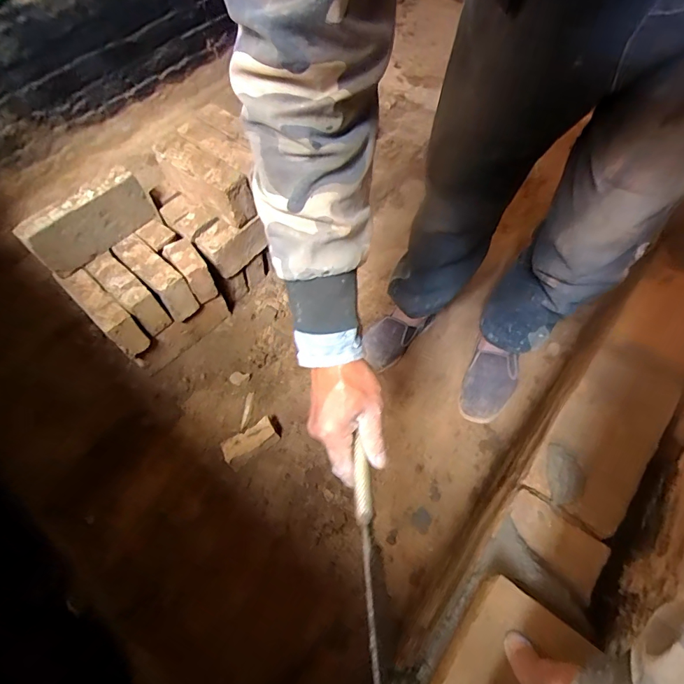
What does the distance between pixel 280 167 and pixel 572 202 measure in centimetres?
38.4

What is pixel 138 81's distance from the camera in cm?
169.8

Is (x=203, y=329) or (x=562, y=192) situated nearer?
(x=562, y=192)

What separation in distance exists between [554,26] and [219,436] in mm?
880

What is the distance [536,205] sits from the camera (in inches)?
47.89

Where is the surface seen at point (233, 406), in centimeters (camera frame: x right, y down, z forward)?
(-24.9, 14.9, 96.7)

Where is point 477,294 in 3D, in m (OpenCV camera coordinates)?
(0.354, -0.125, 1.098)

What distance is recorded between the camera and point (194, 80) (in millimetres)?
1773

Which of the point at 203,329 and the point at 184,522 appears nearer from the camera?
the point at 184,522

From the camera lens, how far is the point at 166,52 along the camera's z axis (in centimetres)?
168.7

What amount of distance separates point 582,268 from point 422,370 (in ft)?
1.540

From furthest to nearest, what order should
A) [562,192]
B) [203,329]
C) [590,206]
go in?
[203,329] → [562,192] → [590,206]

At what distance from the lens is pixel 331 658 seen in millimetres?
676

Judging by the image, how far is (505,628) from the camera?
0.368 meters

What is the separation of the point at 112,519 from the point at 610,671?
857mm

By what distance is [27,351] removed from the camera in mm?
1012

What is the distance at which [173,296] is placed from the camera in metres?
0.878

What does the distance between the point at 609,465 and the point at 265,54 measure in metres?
0.547

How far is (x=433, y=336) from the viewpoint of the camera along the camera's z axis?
1.029 m

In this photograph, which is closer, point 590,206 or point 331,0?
point 331,0

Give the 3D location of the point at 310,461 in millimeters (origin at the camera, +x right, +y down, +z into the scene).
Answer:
(-66, 249, 876)

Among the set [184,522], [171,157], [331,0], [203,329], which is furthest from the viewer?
[203,329]

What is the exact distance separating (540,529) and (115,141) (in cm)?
195.0
